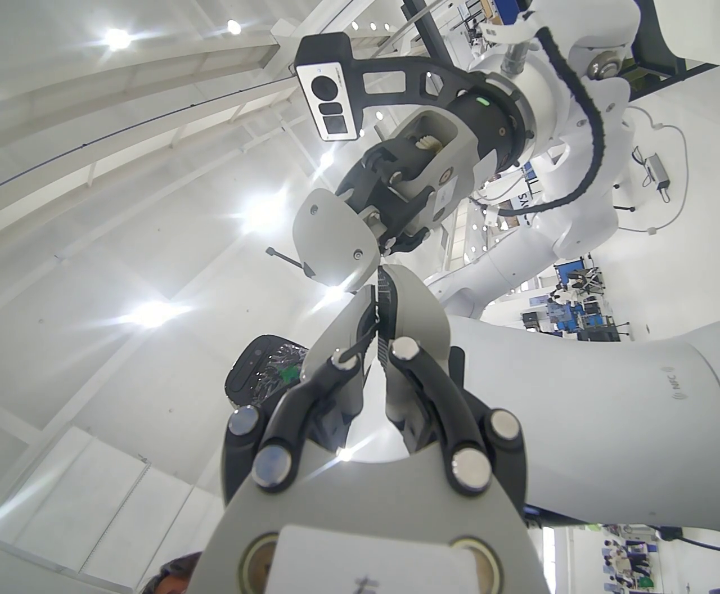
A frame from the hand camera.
Q1. Say the depth of the point at column 450, row 292.
A) 37 cm
B) 79 cm
C) 115 cm
D) 54 cm
A1. D

Q2. Can you measure the point at column 159, row 274 to the point at column 450, row 292?
A) 169 cm
B) 278 cm
C) 456 cm
D) 750 cm
A2. C

Q3. farther from camera: the point at column 430, row 388 than the point at column 266, row 504?
A) No
B) Yes
A3. B

Q4. what is distance of the point at column 651, row 419 to the camera
A) 25 cm
B) 49 cm
C) 97 cm
A4. A

